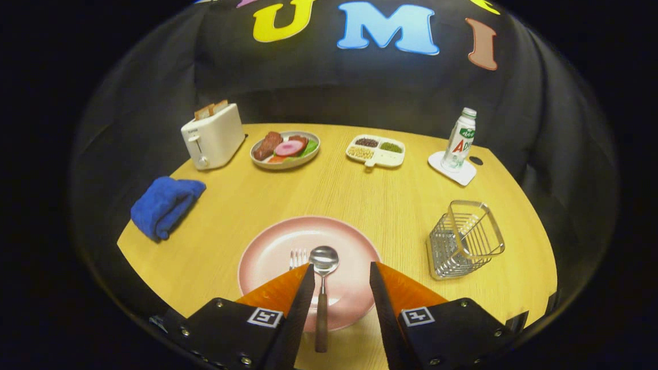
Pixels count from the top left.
Distance between the surface at (277, 142) and the pink plate at (272, 253) please
Answer in m. Leave out the unit.
0.376
Where in the image do you see a fork, and how far from the camera (in m)?
(298, 257), 0.251 meters
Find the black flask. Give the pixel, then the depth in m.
not in frame
Does this frame include the spoon? (yes/no)
yes
